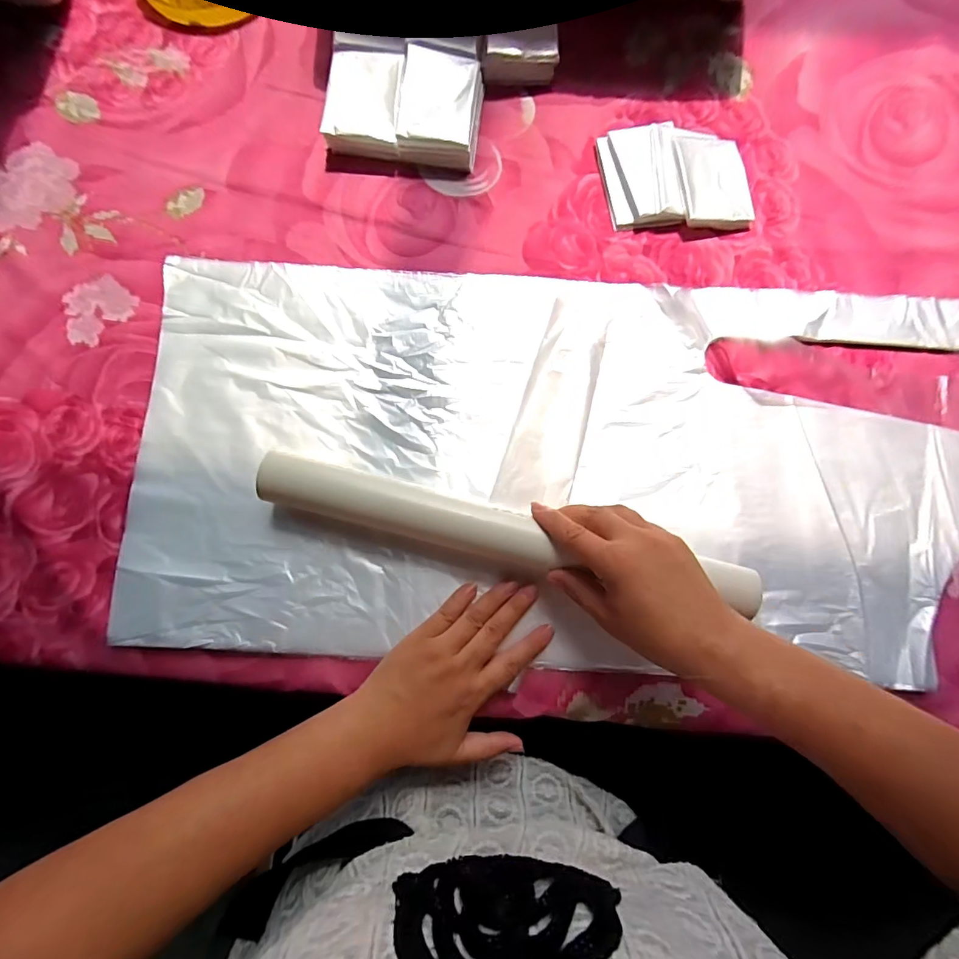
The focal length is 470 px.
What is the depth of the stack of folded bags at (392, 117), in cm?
41.1
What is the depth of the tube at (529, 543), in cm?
33.8
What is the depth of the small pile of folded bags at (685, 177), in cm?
40.8
